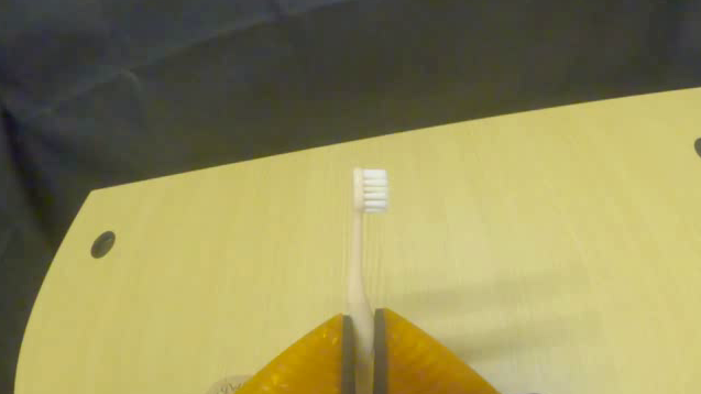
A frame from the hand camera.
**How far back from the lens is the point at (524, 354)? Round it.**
22 cm

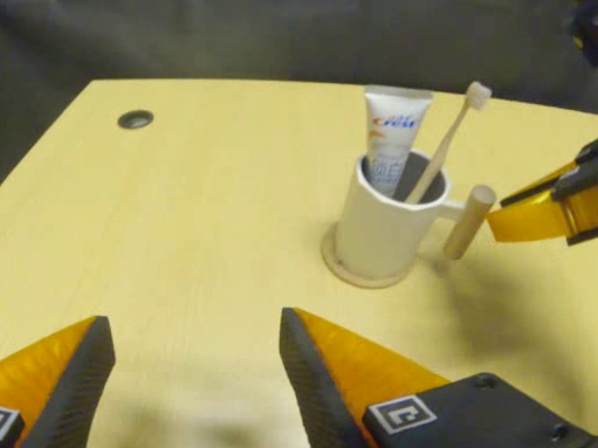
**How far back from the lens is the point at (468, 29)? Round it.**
71 cm

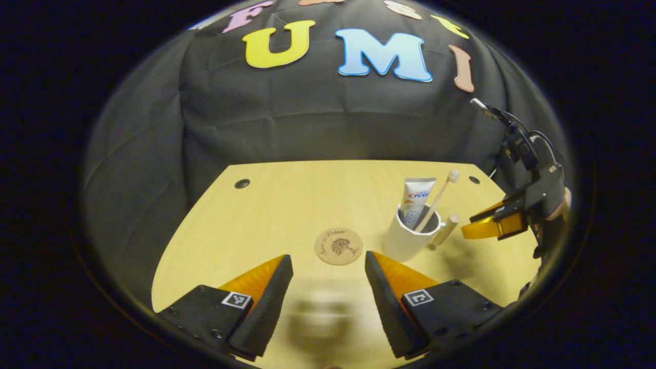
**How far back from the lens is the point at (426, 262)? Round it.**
30 cm

